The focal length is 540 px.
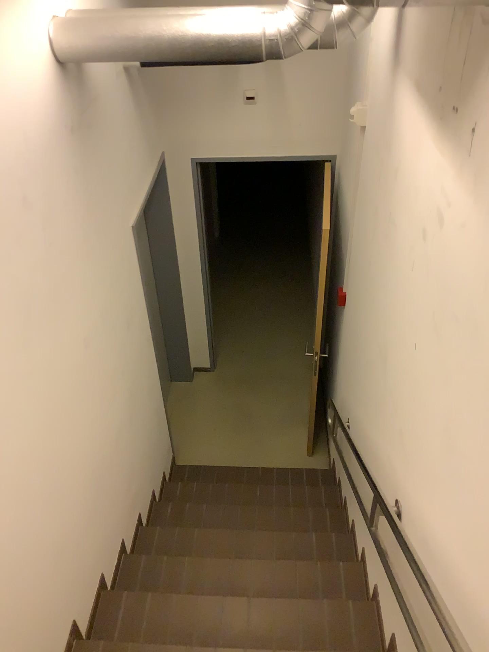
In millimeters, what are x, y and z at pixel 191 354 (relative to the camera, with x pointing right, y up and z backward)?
(-454, -303, -4695)

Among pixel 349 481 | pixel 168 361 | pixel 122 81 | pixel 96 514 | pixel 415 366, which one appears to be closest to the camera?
pixel 415 366

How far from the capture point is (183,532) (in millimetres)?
3008

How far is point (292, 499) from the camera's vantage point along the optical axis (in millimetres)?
3443

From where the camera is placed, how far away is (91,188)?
2.27m

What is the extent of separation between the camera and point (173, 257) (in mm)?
4219

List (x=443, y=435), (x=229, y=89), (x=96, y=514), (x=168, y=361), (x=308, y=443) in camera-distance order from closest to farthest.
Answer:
(x=443, y=435) < (x=96, y=514) < (x=229, y=89) < (x=308, y=443) < (x=168, y=361)

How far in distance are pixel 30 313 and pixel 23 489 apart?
53 centimetres

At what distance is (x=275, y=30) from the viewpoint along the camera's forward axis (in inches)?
66.7

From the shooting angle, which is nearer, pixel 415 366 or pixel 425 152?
pixel 425 152

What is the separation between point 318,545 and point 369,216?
5.56ft

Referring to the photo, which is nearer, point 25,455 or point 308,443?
point 25,455

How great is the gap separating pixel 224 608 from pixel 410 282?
1.58m

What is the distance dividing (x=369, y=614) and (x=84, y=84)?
2443 mm

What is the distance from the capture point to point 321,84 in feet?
11.2

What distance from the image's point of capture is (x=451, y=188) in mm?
1343

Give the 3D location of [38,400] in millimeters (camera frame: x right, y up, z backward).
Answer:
(-654, -258, -1725)

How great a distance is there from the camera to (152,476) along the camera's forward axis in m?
3.49

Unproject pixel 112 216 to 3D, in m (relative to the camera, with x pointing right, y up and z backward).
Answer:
(-0.63, 0.49, -2.58)

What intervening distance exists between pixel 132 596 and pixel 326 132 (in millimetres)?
2900

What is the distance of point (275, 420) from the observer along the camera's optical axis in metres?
4.53

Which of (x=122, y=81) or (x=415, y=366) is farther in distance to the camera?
(x=122, y=81)

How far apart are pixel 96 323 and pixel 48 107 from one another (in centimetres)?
89
